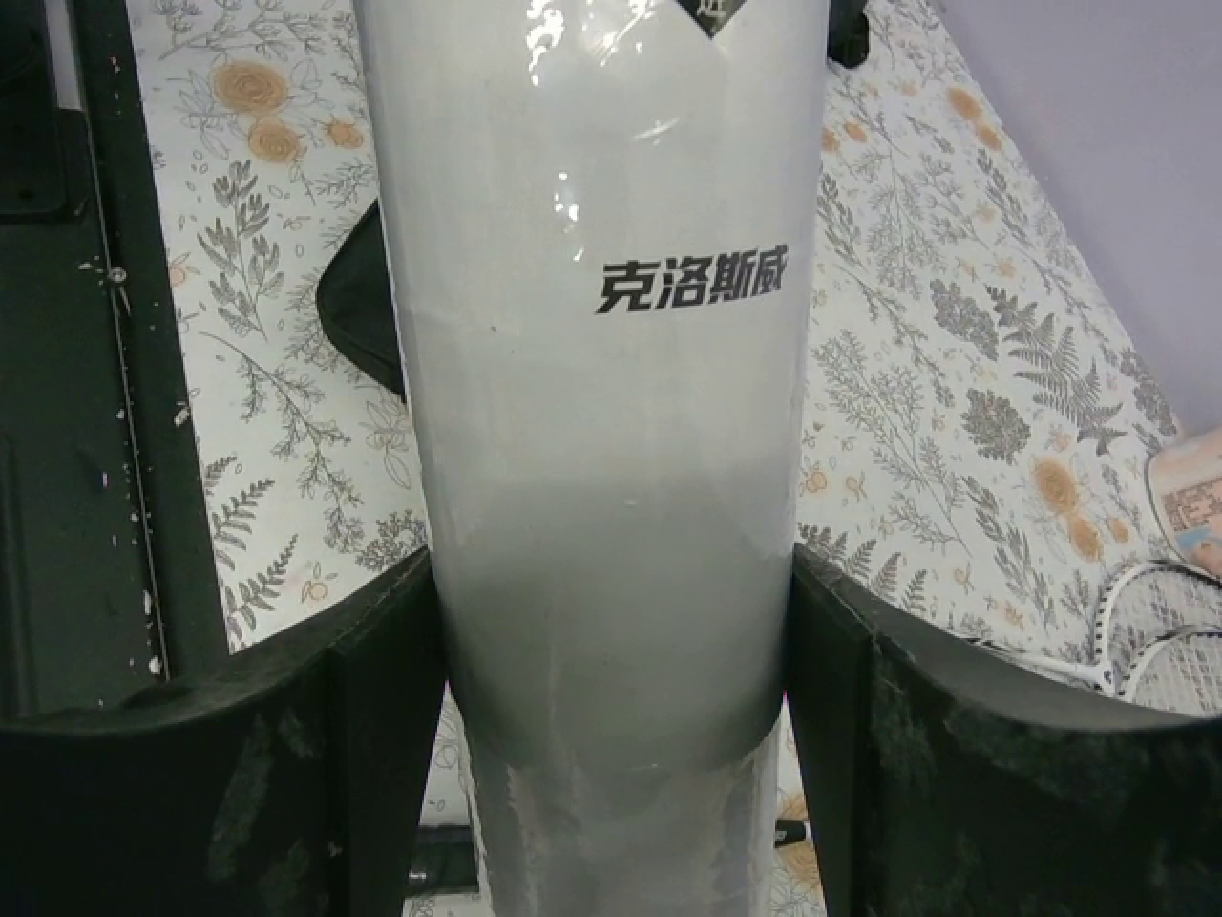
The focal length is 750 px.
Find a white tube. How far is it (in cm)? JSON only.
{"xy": [600, 163], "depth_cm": 7.9}
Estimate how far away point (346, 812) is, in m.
0.090
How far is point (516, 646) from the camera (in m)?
0.105
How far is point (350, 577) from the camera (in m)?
0.336
